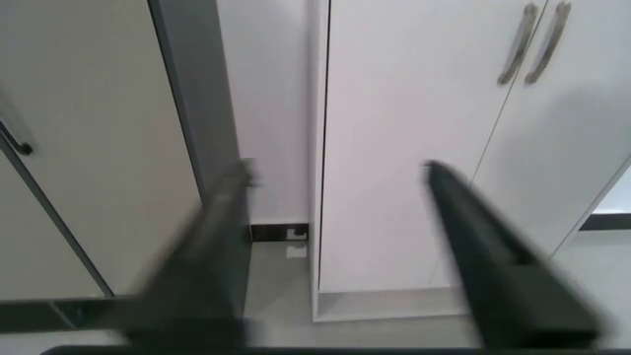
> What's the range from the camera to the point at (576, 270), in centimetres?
89.2 centimetres
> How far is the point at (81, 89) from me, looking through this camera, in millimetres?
412 millimetres
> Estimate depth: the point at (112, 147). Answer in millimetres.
463 millimetres
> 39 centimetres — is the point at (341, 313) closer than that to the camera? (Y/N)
N
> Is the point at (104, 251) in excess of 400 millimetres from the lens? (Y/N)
Y
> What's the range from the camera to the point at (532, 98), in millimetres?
448 millimetres
